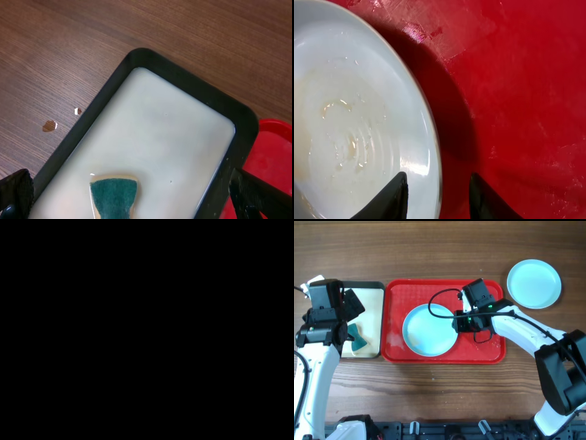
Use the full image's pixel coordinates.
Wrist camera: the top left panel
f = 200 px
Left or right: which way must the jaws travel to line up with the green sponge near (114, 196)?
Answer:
left
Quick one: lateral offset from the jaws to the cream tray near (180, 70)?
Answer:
6.3 cm to the right
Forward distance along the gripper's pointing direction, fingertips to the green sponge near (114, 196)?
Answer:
approx. 9.7 cm
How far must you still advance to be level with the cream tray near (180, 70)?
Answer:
approx. 18.2 cm
